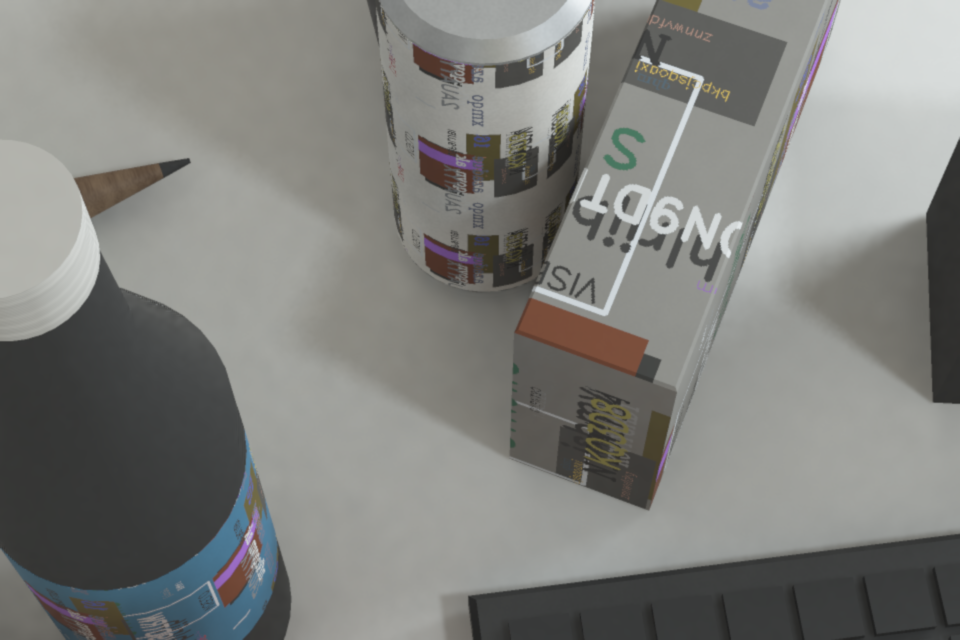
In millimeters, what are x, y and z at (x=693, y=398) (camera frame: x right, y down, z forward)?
(61, 22, 571)

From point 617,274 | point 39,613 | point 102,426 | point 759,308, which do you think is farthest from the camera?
point 759,308

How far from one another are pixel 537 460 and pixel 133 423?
188 millimetres

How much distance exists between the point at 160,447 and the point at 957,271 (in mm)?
247

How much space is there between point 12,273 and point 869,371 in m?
0.308

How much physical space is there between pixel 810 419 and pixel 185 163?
0.644 feet

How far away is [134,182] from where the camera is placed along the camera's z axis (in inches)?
23.12

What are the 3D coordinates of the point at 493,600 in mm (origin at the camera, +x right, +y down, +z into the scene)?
(4, 74, 533)

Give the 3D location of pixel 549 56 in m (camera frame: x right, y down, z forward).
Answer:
(0.016, -0.062, 0.471)

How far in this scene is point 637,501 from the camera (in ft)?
1.816

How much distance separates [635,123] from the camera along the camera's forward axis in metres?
0.506

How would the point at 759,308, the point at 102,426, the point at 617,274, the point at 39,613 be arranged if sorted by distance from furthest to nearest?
the point at 759,308, the point at 39,613, the point at 617,274, the point at 102,426

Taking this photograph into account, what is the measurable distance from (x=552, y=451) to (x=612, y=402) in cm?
5.1

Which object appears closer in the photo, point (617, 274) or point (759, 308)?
point (617, 274)

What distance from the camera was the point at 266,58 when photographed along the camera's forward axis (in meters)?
0.617

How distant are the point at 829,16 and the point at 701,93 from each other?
71mm

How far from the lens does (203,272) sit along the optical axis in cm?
58.7

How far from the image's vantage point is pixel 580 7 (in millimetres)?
470

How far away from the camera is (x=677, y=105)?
1.666 ft

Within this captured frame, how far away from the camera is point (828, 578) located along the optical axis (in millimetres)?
535

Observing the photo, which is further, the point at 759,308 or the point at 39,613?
the point at 759,308

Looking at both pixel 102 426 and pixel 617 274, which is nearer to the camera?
pixel 102 426

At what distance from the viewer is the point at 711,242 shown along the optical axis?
49.2 centimetres
